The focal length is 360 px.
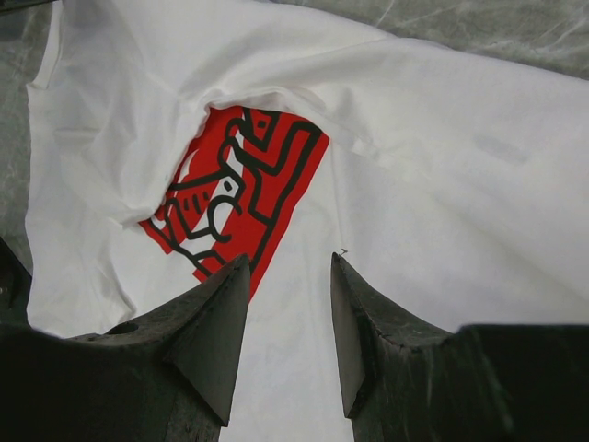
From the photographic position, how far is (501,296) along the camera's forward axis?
19.7 cm

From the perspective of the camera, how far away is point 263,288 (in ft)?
1.014

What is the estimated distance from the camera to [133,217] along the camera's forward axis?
0.384m

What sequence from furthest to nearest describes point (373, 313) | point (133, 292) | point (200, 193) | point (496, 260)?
point (133, 292) > point (200, 193) > point (496, 260) > point (373, 313)

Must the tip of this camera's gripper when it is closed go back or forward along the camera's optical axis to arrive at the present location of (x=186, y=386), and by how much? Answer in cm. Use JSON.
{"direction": "back", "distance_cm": 7.8}

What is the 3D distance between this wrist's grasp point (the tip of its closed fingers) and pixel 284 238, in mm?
144

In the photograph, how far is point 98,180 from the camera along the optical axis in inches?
16.30

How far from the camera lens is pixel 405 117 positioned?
0.237m

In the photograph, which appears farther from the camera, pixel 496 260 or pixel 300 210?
pixel 300 210

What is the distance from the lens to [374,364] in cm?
6.1

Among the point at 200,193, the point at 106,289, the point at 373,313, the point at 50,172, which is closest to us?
the point at 373,313

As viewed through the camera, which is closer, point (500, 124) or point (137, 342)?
point (137, 342)

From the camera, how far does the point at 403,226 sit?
0.241 metres

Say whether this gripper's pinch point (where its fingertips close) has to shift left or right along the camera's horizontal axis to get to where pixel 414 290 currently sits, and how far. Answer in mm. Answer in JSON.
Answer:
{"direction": "right", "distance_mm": 76}

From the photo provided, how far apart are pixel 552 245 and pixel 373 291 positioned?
0.125 metres

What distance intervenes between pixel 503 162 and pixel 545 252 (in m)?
0.054

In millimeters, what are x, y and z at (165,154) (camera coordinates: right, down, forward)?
(-134, -64, 354)

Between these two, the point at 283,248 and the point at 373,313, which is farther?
the point at 283,248

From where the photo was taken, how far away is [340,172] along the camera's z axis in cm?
26.4

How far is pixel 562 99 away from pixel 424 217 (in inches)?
3.79

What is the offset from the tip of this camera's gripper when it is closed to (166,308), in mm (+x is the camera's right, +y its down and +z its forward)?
(-28, 4, -60)

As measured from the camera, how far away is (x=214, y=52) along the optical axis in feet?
1.014

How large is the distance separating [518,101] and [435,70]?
0.170 feet

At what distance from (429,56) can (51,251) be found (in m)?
0.529

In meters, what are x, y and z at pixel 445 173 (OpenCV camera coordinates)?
(0.090, -0.029, 0.227)

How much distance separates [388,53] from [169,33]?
8.48 inches

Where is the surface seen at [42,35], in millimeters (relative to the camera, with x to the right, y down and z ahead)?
(-335, -238, 463)
